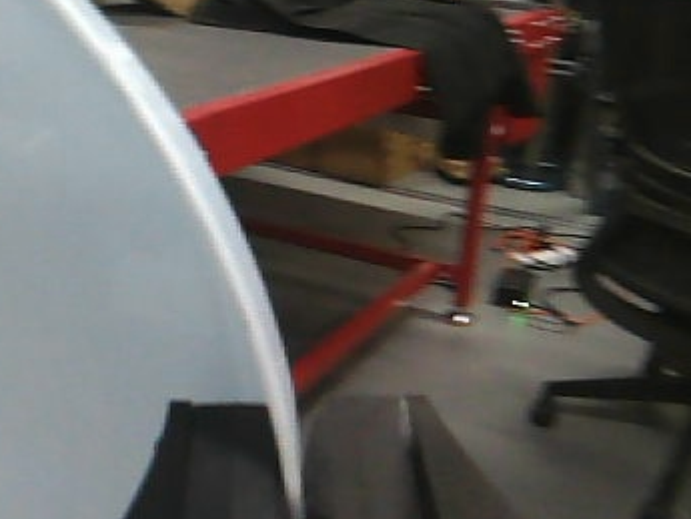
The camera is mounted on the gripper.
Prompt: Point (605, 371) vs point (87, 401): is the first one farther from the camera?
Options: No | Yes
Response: Yes

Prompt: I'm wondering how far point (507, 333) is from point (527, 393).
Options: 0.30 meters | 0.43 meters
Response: 0.30 meters

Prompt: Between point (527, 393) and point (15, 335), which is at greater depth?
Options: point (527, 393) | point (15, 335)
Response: point (527, 393)

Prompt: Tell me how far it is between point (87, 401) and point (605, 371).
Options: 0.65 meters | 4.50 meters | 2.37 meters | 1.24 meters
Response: 2.37 meters

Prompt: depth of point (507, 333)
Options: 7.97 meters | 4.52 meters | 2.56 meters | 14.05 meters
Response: 2.56 meters

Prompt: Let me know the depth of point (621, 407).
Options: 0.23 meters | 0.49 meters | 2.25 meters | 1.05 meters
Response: 2.25 meters

